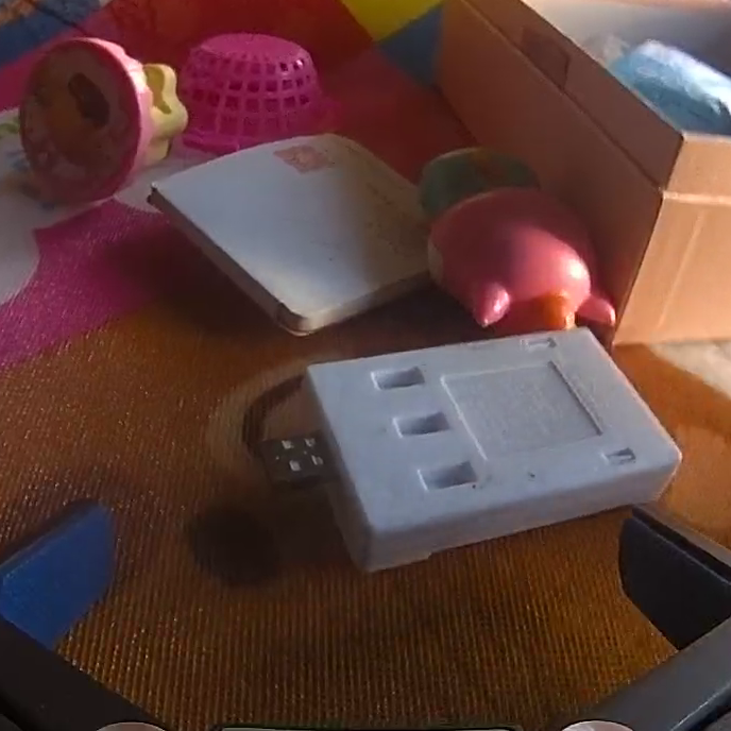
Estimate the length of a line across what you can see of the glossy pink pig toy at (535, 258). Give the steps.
True span ≈ 4.6 cm
Edges: (428, 261), (596, 257)
Span in the image = sqrt((596 - 428)^2 + (261 - 257)^2) = 168 px
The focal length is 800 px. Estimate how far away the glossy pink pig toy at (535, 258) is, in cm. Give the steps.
Depth = focal length * true span / span in the image = 800 * 4.6 / 168 = 21.9 cm
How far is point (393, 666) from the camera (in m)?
0.138
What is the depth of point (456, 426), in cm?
16.5
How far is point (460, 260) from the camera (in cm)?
20.8
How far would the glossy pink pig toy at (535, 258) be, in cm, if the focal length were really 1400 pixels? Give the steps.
Depth = focal length * true span / span in the image = 1400 * 4.6 / 168 = 38.3 cm
